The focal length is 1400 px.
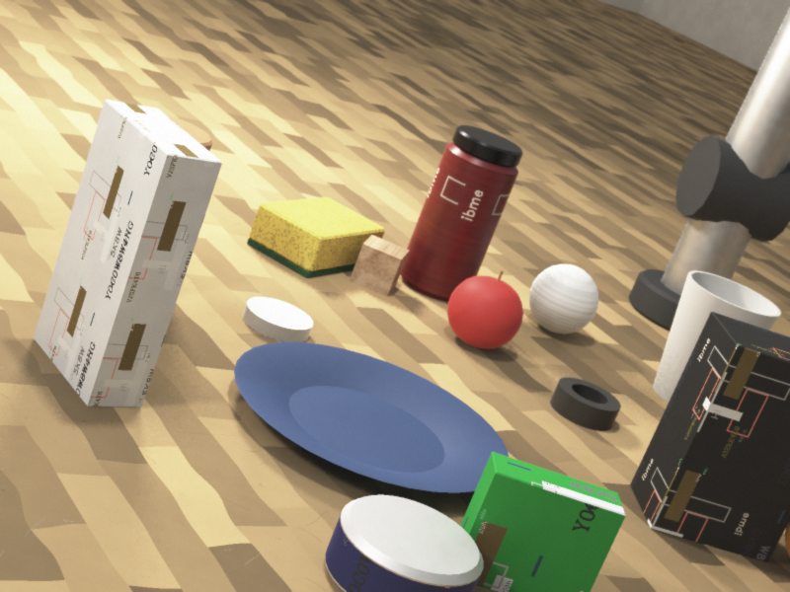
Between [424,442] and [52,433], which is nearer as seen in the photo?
[52,433]

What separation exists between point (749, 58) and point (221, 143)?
3.78 metres

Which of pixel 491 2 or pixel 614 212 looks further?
pixel 491 2

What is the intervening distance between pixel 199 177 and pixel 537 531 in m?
0.29

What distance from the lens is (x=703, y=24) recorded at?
5138 mm

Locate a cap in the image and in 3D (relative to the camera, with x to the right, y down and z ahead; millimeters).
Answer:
(277, 320), at (-89, 18, 1070)

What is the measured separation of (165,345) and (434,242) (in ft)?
1.18

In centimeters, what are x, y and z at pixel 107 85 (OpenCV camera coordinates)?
(-32.5, -23.8, 158.0)

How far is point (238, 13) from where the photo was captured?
2302 mm

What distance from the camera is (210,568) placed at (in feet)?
2.43

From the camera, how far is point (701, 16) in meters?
5.15

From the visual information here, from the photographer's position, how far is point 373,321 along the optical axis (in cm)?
117.9

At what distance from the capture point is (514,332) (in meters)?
1.20

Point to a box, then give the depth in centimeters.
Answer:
(724,444), 96.8 centimeters

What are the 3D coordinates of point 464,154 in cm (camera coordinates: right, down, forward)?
(6.2, -12.7, 125.1)

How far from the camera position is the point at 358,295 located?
4.021 feet

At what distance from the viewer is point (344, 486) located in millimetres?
881

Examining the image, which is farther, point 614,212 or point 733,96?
point 733,96

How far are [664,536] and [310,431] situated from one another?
264mm
